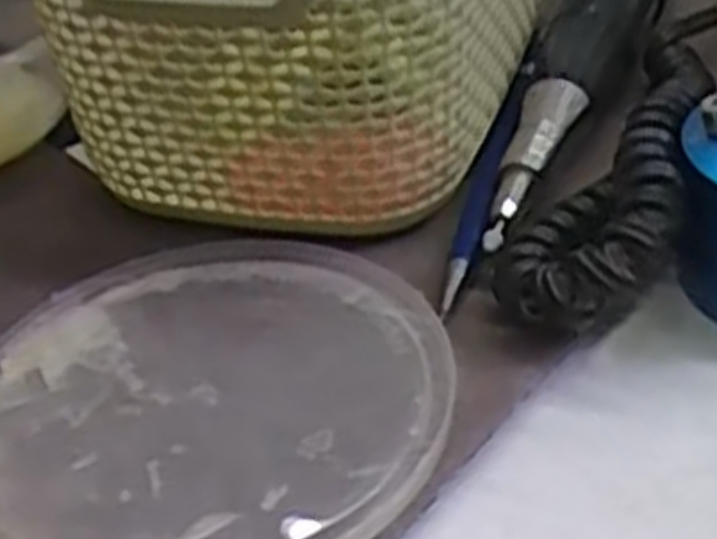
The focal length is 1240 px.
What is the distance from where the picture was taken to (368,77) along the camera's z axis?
10.79 inches

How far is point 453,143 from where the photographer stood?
0.997 feet

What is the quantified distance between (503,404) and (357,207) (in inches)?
2.58

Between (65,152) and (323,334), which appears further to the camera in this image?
(65,152)

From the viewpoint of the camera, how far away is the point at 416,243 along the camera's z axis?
0.31 meters

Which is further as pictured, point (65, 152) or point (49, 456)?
point (65, 152)

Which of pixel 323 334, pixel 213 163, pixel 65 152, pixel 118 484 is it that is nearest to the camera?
pixel 118 484

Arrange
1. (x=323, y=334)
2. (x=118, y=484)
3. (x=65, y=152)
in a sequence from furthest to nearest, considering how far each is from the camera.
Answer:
(x=65, y=152)
(x=323, y=334)
(x=118, y=484)

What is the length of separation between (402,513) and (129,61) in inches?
4.88

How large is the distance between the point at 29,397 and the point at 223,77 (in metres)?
0.08

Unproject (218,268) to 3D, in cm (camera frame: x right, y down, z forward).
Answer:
(-3.4, 0.0, 30.5)

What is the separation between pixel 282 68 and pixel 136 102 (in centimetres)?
4.1

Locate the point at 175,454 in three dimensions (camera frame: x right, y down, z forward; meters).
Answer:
(-0.037, 0.037, 0.253)

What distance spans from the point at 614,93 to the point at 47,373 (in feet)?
0.55

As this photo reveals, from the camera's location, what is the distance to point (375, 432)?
0.25 metres

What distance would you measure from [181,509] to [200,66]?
102 mm

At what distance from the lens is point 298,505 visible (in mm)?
239

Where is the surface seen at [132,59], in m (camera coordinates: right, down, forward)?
(-0.053, -0.049, 0.288)

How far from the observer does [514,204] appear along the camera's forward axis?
0.30 m

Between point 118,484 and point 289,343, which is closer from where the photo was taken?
point 118,484

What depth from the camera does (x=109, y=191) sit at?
1.065 feet

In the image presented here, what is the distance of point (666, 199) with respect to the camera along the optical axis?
0.863 ft

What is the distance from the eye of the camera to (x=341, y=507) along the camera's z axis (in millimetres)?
237
